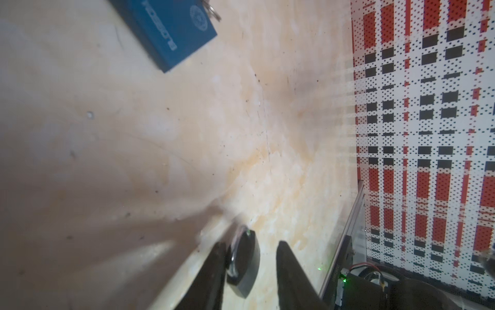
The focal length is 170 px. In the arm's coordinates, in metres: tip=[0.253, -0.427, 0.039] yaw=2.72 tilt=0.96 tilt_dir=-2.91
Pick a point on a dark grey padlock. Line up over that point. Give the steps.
Dark grey padlock: pixel (245, 264)
Going straight down, the gripper lands at: (216, 239)
Gap right in the image ≈ 0.009 m
Gap up in the image ≈ -0.013 m
Image right, in the arm's axes = (cos(yaw), sin(yaw)) = (cos(2.72), sin(2.72)) = (-0.912, 0.409)
Image up, in the arm's axes = (-sin(yaw), cos(yaw)) = (-0.409, -0.912)
Move = gap right × image right + gap up × image up = 0.009 × (-0.912, 0.409) + (-0.013) × (-0.409, -0.912) = (-0.003, 0.016) m
New position = tip + move = (0.253, -0.427) + (-0.003, 0.016) = (0.250, -0.411) m
Distance to move = √((-0.003)² + 0.016²) = 0.016 m
Lined up before the move (within 0.02 m)? 0.016 < 0.02, so yes
